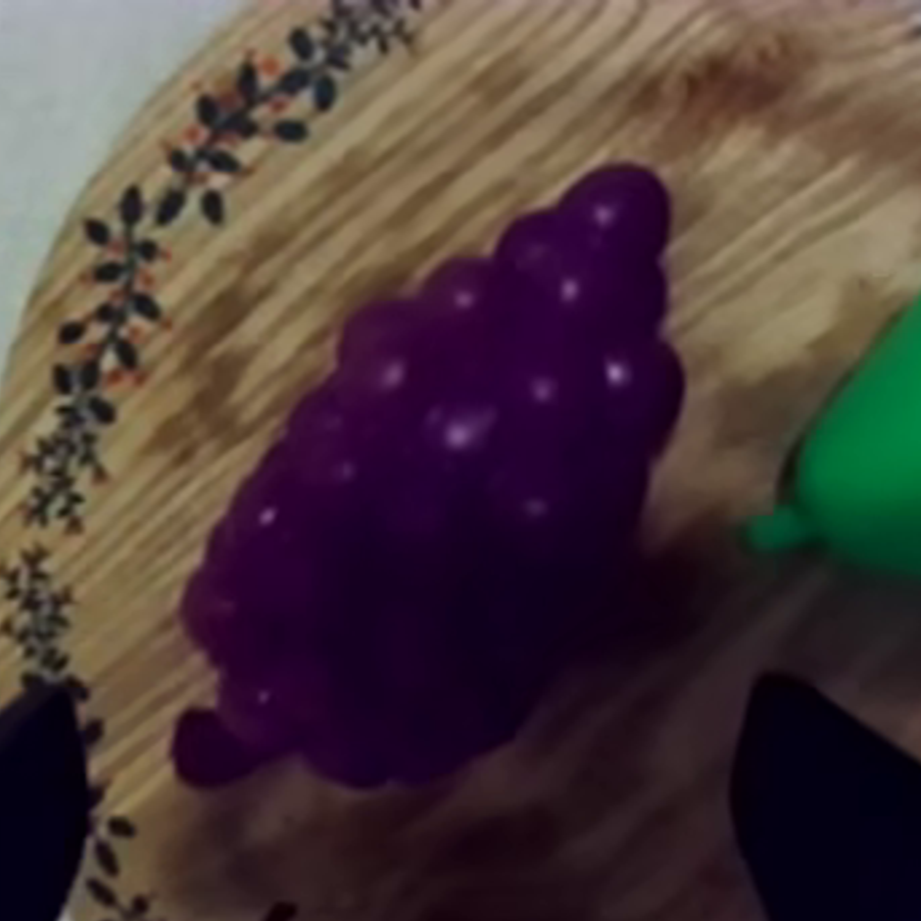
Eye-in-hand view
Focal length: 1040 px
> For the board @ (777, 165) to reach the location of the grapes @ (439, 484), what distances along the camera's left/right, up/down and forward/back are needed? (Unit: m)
0.068 metres to the left; 0.063 metres down; 0.021 metres back.
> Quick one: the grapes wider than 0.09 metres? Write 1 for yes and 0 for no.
0
